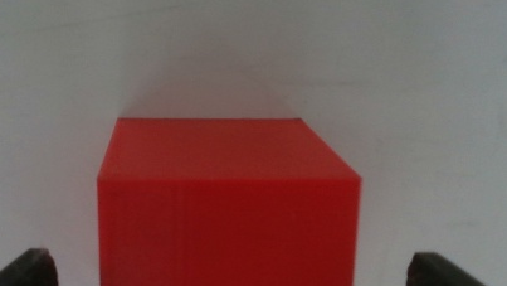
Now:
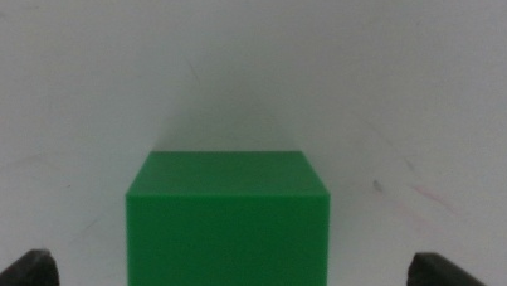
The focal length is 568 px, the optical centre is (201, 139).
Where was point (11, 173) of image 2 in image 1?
out of view
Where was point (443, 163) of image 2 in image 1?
out of view
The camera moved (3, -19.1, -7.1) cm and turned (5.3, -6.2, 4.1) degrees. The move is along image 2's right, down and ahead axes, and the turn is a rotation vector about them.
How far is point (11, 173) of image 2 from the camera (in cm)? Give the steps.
In image 1: out of view, so can't triangulate
Depth by eye ≈ 18.2 cm
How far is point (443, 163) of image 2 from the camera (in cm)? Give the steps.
In image 1: out of view, so can't triangulate
Depth by eye ≈ 18.0 cm
